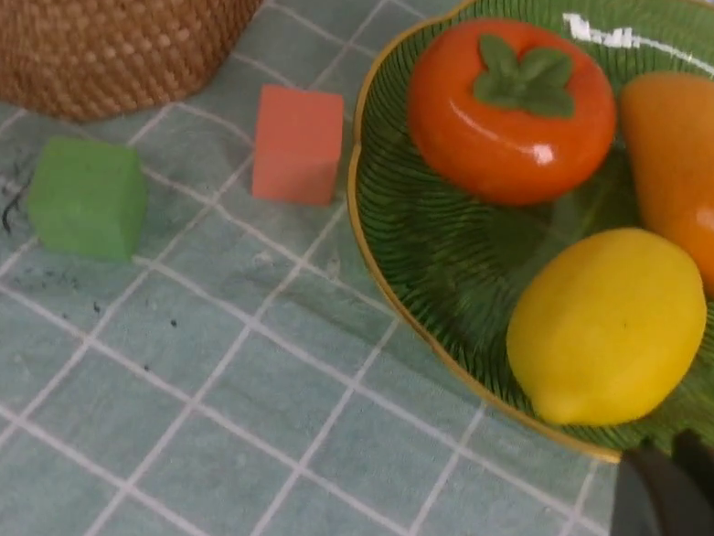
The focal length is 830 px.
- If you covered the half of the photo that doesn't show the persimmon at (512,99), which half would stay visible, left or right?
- right
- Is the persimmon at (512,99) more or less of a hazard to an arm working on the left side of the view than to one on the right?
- less
